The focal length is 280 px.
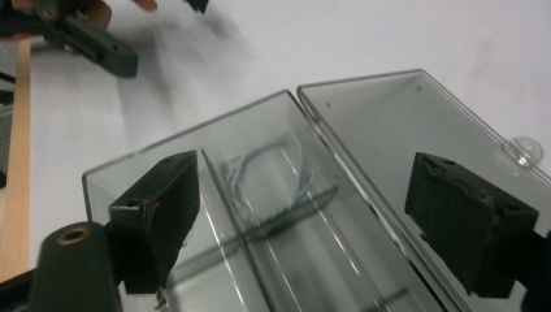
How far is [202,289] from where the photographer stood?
0.154 m

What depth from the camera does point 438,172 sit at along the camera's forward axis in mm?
82

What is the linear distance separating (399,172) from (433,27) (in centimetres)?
16.4

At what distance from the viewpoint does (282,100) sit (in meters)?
0.223

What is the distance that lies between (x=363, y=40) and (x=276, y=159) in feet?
0.481

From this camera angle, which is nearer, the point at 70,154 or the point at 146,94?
the point at 70,154

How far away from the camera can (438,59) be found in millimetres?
239

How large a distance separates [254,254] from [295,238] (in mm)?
26

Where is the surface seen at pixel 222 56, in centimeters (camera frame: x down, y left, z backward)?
(-9.0, 4.7, -25.5)

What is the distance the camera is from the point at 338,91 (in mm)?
225

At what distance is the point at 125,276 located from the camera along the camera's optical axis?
0.066 metres

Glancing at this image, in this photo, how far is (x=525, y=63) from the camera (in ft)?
0.759

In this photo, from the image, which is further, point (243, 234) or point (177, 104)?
point (177, 104)

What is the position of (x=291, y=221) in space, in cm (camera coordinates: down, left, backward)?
(4.0, -1.0, -17.1)

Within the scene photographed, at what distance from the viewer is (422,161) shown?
0.088 meters

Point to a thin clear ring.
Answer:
(269, 173)

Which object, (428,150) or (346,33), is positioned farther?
(346,33)

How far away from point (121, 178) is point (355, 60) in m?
0.206
